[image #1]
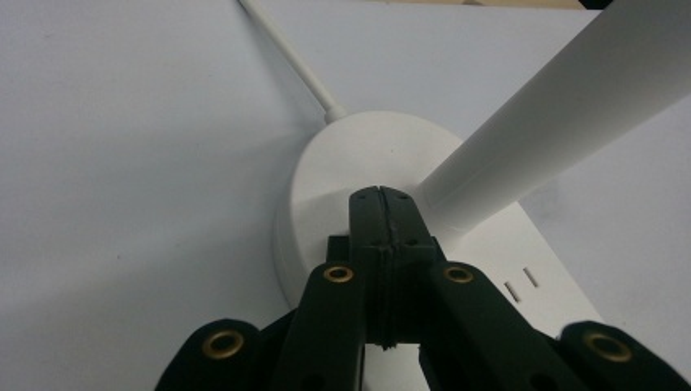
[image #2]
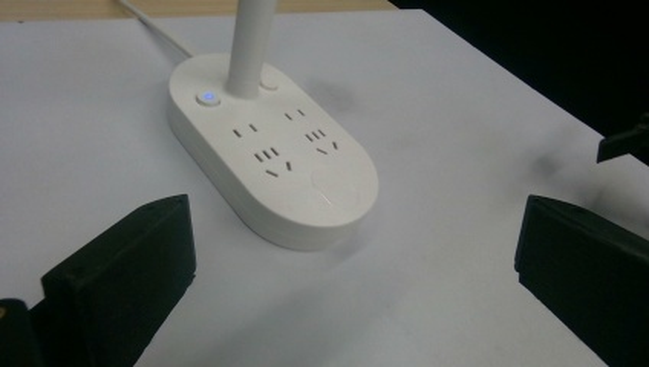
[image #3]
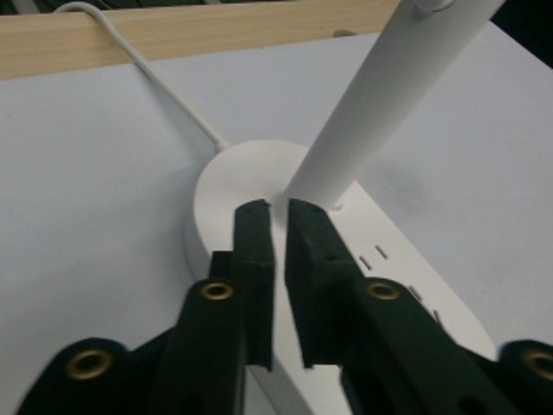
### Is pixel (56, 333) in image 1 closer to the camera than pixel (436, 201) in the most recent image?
Yes.

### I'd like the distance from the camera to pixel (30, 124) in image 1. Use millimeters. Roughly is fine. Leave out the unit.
122

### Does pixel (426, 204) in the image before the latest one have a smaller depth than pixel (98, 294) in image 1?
No.

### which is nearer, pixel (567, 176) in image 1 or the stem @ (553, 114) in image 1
stem @ (553, 114) in image 1

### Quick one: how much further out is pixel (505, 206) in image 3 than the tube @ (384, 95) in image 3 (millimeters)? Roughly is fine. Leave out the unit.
184

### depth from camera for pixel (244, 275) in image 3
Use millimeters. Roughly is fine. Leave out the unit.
75

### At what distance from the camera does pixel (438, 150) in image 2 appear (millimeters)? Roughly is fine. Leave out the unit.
336

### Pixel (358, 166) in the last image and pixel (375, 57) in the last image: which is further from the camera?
pixel (358, 166) in the last image

